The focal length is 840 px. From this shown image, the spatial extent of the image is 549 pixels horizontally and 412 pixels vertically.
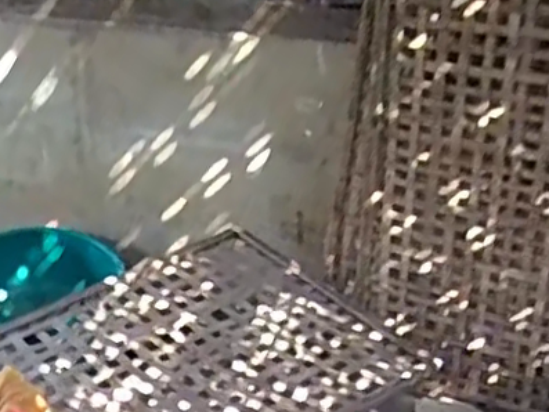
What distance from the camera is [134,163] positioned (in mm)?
2134

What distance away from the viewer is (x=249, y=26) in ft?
6.250

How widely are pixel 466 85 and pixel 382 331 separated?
516mm

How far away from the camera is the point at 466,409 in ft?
5.949

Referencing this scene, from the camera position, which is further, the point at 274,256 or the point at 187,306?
the point at 274,256

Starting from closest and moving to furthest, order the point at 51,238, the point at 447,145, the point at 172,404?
1. the point at 172,404
2. the point at 447,145
3. the point at 51,238

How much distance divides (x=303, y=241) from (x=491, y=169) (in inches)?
19.34

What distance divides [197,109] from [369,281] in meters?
0.562

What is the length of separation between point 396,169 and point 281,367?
0.473 m

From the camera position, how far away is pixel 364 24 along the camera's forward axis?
5.889 feet

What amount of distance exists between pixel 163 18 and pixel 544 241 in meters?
0.934

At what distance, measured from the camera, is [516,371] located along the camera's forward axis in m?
1.792

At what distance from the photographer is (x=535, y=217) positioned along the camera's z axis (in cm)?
171.2

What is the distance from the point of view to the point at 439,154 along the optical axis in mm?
1737

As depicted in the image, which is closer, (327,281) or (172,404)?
(172,404)

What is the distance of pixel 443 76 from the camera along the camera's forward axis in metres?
1.678

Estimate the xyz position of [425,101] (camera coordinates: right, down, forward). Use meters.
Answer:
(0.284, -0.196, 1.711)

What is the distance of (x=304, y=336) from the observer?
1.726 metres

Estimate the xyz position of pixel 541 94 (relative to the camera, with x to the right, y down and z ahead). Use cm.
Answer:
(47.5, -19.5, 164.2)

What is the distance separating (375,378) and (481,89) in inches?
22.59

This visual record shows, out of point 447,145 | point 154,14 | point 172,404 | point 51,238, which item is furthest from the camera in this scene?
point 51,238

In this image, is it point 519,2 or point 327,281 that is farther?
point 327,281

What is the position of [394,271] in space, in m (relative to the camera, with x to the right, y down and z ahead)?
(0.253, 0.143, 1.848)
